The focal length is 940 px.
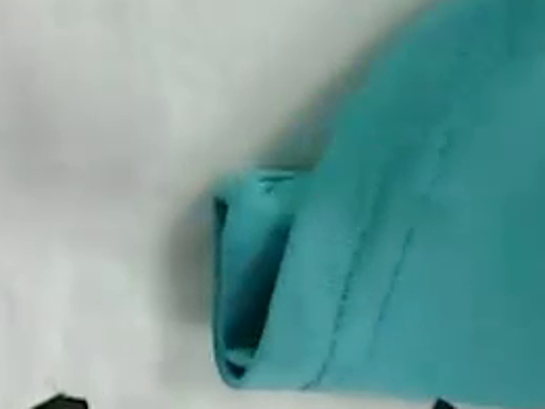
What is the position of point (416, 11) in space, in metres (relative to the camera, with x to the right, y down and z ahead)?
(0.023, -0.032, 0.165)

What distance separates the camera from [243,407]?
7.06 inches

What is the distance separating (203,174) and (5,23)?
0.042 m

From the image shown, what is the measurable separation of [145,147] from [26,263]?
31 millimetres

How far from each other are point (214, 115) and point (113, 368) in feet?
0.167

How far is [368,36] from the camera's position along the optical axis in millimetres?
165

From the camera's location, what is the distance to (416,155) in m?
0.162

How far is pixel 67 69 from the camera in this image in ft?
0.526

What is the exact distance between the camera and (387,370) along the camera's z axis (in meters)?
0.173

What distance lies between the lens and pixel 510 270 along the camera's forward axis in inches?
6.74

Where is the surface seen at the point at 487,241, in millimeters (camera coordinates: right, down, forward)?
(36, 7, 169)

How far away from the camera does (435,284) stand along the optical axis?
16.9 centimetres

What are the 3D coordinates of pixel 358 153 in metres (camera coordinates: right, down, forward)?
(0.014, -0.008, 0.161)

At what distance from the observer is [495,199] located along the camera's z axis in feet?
0.546

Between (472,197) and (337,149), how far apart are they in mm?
24

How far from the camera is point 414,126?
0.161 m

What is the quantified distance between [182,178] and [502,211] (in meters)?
0.054

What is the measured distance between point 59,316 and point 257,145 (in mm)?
48
